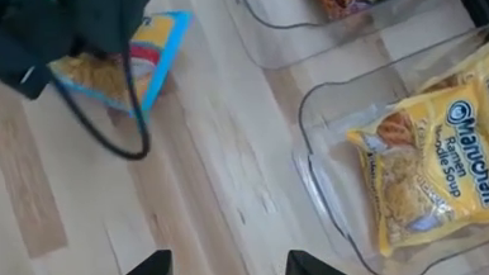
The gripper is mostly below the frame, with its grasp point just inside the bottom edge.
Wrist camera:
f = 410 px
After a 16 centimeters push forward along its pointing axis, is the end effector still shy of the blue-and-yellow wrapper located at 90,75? yes
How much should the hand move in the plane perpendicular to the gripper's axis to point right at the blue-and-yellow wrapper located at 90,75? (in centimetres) 11.3 centimeters to the left; 2.8 centimeters up
